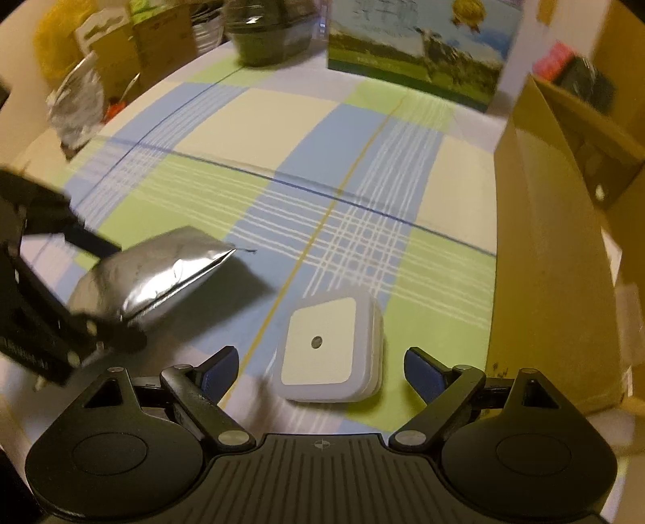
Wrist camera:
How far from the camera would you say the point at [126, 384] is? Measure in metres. Looks like 0.070 m.
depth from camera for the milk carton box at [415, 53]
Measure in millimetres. Looks like 337 mm.
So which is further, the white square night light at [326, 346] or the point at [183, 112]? The point at [183, 112] is more distant.
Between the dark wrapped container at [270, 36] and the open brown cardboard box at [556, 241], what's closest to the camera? It looks like the open brown cardboard box is nearer.
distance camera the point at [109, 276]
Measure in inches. Around 6.6 in.
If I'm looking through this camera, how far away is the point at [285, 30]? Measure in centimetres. Its depth is about 36.3 cm.
